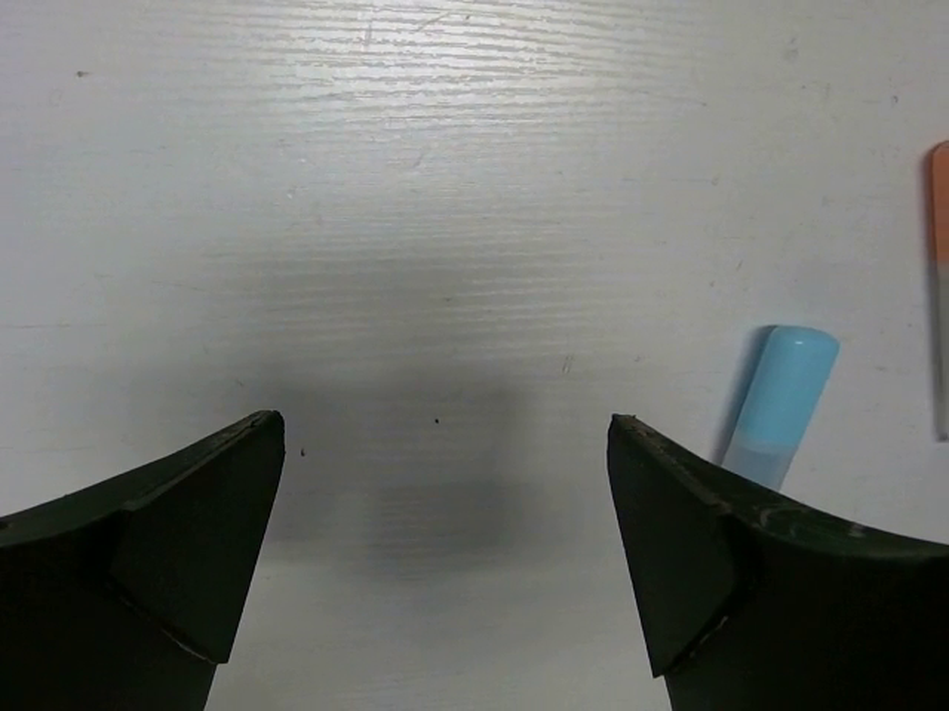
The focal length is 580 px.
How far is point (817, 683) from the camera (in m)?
0.064
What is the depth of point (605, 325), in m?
0.201
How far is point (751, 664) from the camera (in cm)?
7.4
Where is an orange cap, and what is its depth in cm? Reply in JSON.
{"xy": [939, 208], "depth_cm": 19.9}
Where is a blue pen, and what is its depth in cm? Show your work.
Location: (783, 403)
Opposite edges: (747, 389), (811, 416)
Span in the image = √((811 − 747)² + (416 − 389)²) = 69 px
Actual span ≈ 2.4 cm
Depth = focal length × actual span / span in the image = 580 × 2.4 / 69 = 20.2 cm
